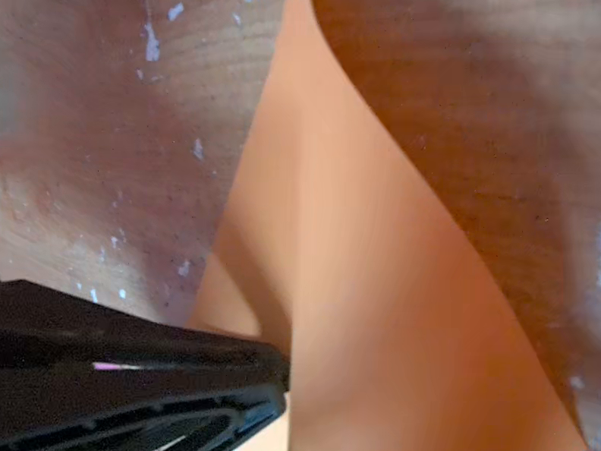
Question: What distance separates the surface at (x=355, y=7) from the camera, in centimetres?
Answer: 11.9 centimetres

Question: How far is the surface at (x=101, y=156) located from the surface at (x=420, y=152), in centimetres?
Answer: 18.1 centimetres

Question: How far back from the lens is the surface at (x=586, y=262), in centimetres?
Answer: 8.3 centimetres

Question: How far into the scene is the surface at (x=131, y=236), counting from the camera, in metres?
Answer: 0.237 metres

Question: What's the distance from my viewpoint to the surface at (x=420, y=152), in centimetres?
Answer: 10.9 centimetres

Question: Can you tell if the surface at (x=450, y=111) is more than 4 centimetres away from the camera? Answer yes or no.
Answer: yes

